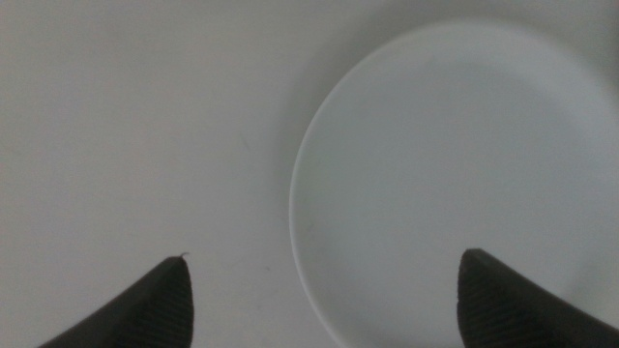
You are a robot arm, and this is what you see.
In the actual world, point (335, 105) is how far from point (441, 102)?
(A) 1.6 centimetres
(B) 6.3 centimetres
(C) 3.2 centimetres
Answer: B
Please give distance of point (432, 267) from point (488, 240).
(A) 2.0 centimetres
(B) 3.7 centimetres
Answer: B
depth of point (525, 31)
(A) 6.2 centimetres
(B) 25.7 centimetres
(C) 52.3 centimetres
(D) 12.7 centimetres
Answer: B
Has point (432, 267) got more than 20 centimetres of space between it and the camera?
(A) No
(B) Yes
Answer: B
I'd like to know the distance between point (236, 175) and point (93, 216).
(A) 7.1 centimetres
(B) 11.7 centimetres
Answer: A
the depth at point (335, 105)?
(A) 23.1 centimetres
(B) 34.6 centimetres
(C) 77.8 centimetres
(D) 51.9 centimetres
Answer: A
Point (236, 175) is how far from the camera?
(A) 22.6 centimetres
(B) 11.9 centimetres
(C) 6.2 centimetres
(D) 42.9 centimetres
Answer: A
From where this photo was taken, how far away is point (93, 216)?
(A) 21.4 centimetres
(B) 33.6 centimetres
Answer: A
